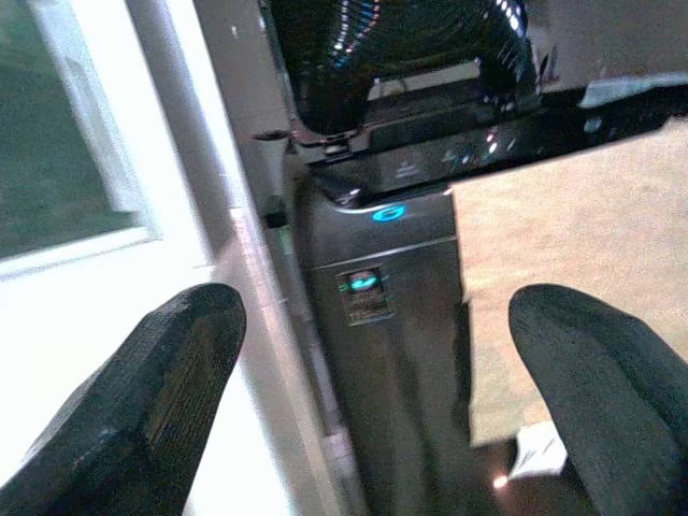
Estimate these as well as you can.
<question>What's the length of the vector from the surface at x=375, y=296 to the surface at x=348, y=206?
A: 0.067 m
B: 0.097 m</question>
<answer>B</answer>
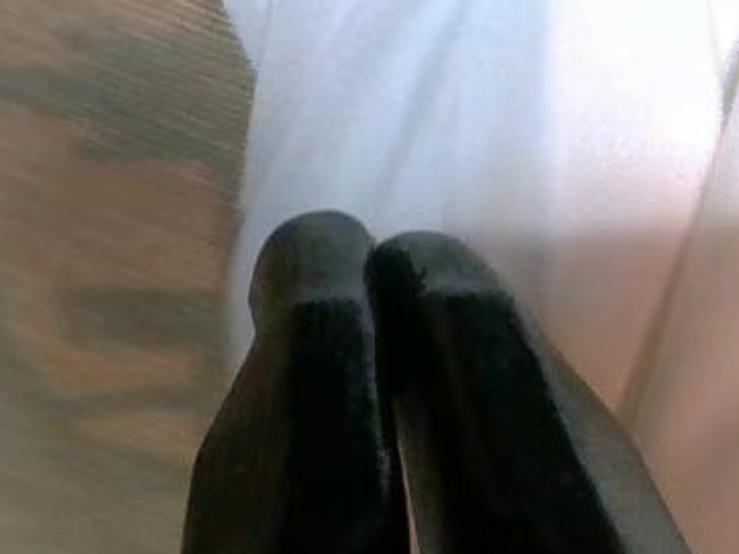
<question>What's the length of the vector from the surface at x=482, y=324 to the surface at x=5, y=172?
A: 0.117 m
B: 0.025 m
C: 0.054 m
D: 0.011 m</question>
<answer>A</answer>
